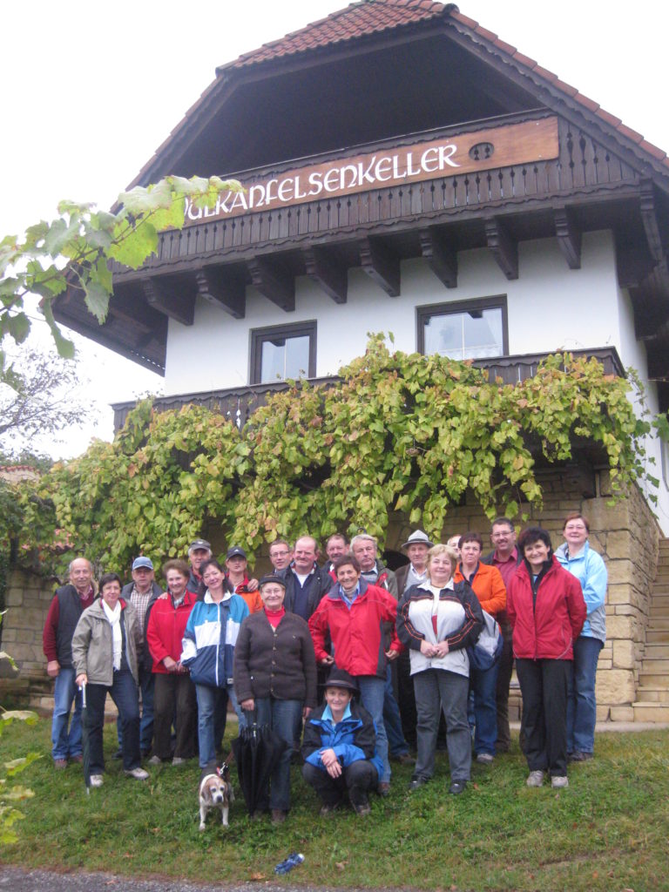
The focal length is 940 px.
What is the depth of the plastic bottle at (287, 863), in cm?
600.2
